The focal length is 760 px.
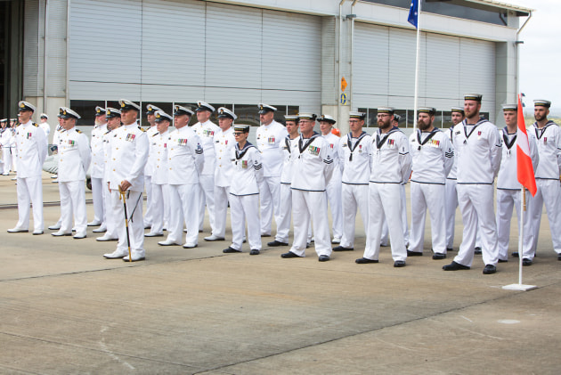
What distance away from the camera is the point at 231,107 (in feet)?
113

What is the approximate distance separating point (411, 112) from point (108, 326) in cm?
3740

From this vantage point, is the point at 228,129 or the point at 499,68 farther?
the point at 499,68

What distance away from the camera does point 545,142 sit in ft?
35.9

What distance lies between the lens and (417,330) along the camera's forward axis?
6.58m

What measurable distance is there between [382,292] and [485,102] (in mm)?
41093

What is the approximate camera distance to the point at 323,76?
37781 mm

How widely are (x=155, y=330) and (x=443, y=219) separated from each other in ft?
18.9

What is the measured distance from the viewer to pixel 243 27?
3441 cm

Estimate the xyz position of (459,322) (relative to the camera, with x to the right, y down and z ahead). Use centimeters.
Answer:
(162, 121, 688)

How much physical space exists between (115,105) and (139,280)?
72.8ft

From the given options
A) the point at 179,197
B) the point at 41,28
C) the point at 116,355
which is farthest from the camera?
the point at 41,28

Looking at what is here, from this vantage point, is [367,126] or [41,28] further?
[367,126]

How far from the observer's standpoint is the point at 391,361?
18.5 ft

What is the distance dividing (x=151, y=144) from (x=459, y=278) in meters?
6.76

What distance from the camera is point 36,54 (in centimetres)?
2888

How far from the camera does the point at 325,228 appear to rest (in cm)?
1095

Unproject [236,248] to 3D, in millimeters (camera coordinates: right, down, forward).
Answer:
(-665, 927, 11492)

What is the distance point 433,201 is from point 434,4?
33.2 meters

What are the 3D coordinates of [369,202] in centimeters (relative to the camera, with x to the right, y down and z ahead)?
(126, 21, 1076)

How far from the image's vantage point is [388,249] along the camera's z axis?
12.0 meters

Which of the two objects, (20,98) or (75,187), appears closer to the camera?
(75,187)

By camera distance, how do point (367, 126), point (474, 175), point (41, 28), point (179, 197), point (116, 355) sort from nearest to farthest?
point (116, 355)
point (474, 175)
point (179, 197)
point (41, 28)
point (367, 126)
